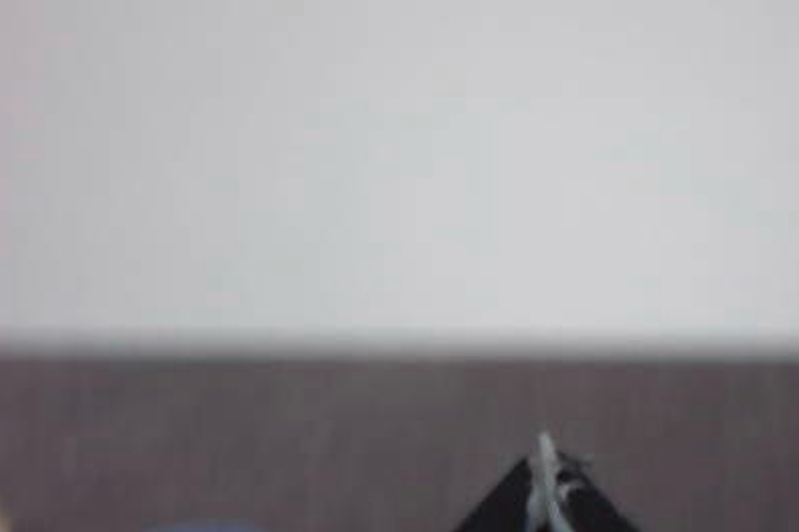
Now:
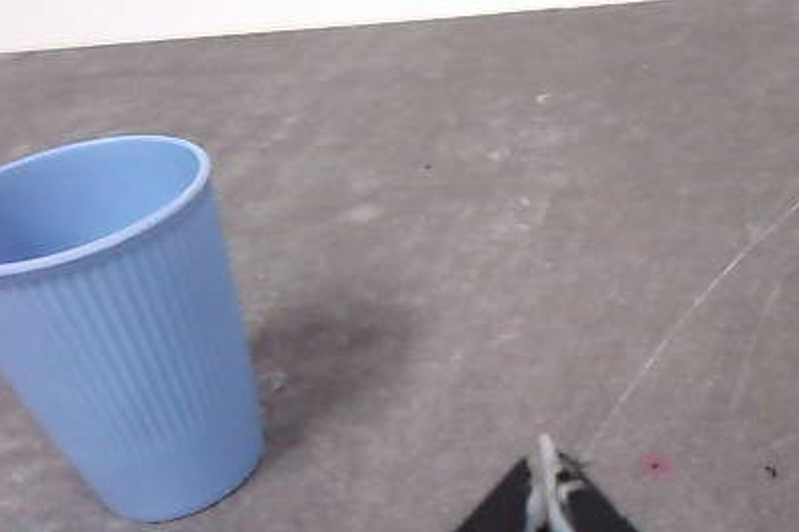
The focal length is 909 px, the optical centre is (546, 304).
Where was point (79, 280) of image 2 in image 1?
out of view
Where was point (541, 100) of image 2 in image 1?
hidden
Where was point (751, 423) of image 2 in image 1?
out of view
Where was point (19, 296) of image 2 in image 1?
out of view
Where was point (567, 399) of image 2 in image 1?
out of view
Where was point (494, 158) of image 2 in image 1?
hidden
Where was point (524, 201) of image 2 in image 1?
out of view
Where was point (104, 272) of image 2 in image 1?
out of view
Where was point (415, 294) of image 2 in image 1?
out of view
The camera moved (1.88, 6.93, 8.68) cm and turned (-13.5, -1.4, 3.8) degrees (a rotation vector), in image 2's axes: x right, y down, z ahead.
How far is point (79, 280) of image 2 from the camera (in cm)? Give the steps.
In image 1: out of view, so can't triangulate
Estimated depth ≈ 24.9 cm
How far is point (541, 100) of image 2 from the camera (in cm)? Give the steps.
In image 1: hidden, so can't triangulate
Estimated depth ≈ 57.3 cm
